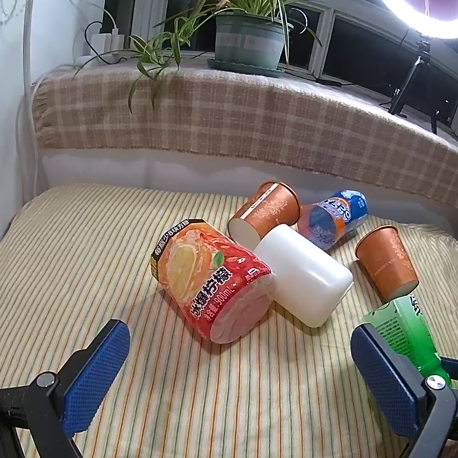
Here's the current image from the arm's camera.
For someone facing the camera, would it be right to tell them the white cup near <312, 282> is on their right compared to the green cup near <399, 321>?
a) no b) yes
b)

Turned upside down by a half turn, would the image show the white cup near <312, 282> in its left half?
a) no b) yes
b)

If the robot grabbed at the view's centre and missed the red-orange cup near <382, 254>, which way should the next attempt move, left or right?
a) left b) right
b)

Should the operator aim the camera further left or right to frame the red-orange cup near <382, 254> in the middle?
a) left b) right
b)

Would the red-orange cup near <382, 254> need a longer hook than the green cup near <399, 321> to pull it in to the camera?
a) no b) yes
b)

